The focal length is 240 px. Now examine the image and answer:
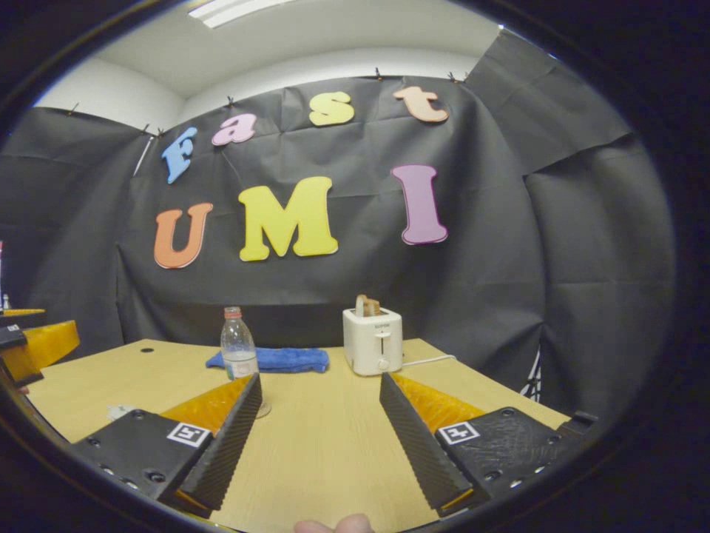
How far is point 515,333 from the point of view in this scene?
0.613m

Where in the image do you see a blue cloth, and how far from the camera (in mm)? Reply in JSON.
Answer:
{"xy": [279, 360], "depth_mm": 586}

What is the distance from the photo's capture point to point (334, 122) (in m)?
0.840

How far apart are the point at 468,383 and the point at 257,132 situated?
4.243 ft

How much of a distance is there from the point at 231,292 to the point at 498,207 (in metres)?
0.981

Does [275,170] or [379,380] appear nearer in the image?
[379,380]

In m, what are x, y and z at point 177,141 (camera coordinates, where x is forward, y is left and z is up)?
(0.935, 1.026, 0.881)

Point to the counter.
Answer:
[319, 459]

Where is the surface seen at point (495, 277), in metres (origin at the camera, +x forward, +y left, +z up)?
(0.660, -0.448, -0.037)

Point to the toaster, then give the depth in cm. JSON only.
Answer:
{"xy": [372, 340], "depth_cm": 51.4}

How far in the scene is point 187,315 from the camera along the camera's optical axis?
2.441ft

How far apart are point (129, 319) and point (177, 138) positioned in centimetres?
122.6

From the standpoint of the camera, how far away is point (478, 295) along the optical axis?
2.209 ft

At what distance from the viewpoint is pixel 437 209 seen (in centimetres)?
71.2

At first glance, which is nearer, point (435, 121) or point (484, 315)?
point (484, 315)

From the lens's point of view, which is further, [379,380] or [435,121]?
[435,121]

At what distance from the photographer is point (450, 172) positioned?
2.366 feet

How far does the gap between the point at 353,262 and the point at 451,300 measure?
343 mm

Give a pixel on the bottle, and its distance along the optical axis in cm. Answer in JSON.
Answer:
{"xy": [239, 343], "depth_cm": 35.2}

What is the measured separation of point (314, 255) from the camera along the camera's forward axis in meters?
0.751

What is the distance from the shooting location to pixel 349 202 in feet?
2.514
